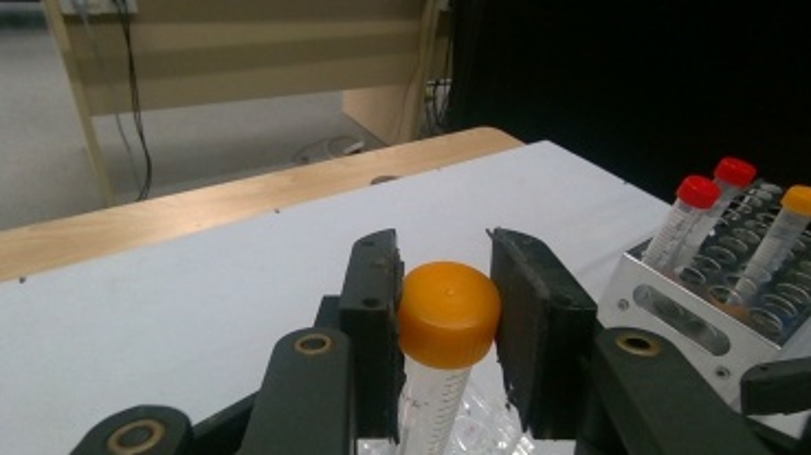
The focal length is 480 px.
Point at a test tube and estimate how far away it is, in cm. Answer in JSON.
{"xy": [697, 192], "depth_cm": 28.0}
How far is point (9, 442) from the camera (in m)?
0.250
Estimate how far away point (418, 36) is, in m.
1.755
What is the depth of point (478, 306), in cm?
9.3
